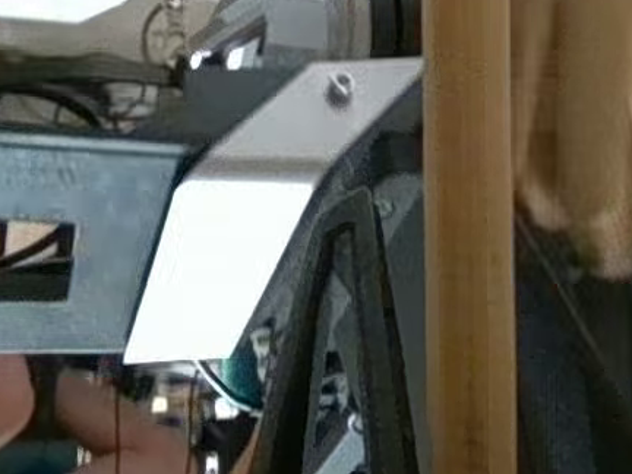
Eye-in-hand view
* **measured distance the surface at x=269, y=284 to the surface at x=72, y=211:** 9.0cm
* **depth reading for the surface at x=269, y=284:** 39.2cm
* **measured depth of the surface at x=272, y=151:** 33.7cm
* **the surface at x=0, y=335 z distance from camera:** 39.4cm
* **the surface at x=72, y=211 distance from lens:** 34.0cm
